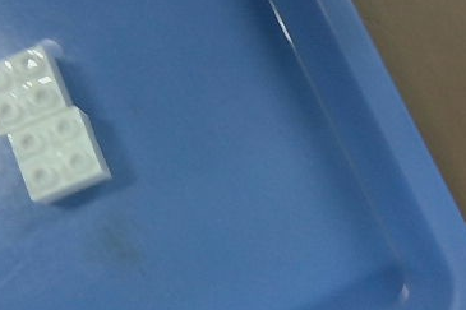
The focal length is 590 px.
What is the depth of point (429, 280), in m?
0.248
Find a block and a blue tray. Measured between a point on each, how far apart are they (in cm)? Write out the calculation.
Block: pixel (56, 149), depth ≈ 25.3 cm
Blue tray: pixel (275, 273), depth ≈ 26.1 cm
Offset across the image ≈ 10.8 cm
Depth offset = 26.1 − 25.3 = 0.8 cm
Total distance = √(offset across the image² + depth offset²) = √(10.8² + 0.8²) = 10.8 cm
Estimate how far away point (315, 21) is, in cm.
26.3
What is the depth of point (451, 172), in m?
0.270
